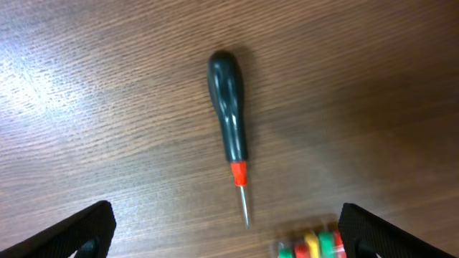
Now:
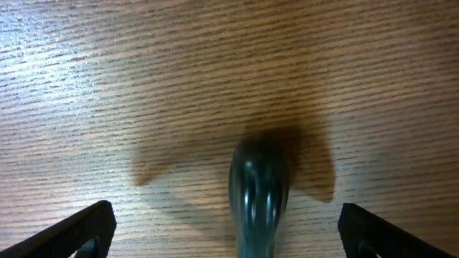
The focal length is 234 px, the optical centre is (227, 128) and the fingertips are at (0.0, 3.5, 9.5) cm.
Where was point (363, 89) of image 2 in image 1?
[277, 17]
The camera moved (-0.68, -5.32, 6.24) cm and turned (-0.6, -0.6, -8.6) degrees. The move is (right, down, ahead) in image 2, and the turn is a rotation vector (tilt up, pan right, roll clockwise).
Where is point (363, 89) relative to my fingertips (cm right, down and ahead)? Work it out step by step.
In image 1: (277, 17)
Lens distortion: small
Corrected for the turn = (277, 17) rotated by (0.6, 0.6, 8.6) degrees = (296, 23)
Parallax in x = 296 - 363 = -67 px
Pixels from centre = 296 - 227 = 69 px
Depth = (focal length * move right - pixels from centre * move ahead) / parallax = (234 * (-0.68) - 69 * 6.24) / (-67) = (-159.12 - 430.56) / (-67) = -589.68 / (-67) = 8.8 cm
Right of the camera = (x - centre x) * depth / focal length = (363 - 227) * 8.8 / 234 = 5.1 cm
Down from the camera = (y - centre y) * depth / focal length = (89 - 128) * 8.8 / 234 = -1.5 cm
From the fingertips = (right, down, depth) - fingertips = (5.1, -1.5, 8.8) - (0.0, 3.5, 9.5) = (5.1, -5.0, -0.7) cm
Between the fingers? no
